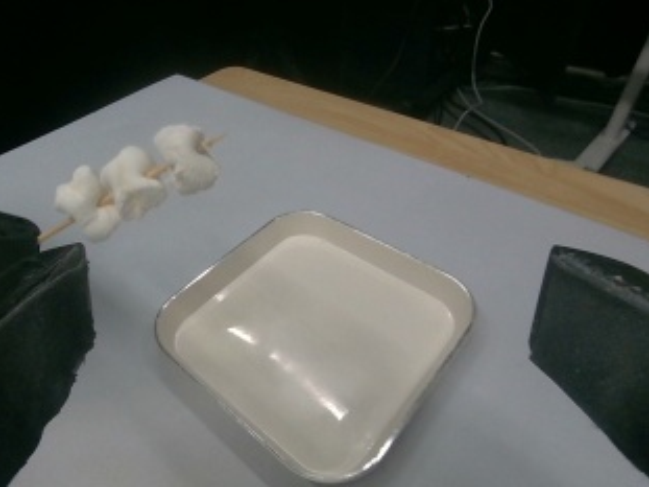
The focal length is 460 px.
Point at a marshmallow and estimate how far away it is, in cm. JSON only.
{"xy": [136, 191], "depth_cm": 16.6}
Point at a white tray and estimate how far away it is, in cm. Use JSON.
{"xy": [316, 329], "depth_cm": 27.7}
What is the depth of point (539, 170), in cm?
40.9
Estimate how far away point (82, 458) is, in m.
0.233
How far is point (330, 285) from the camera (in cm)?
30.2
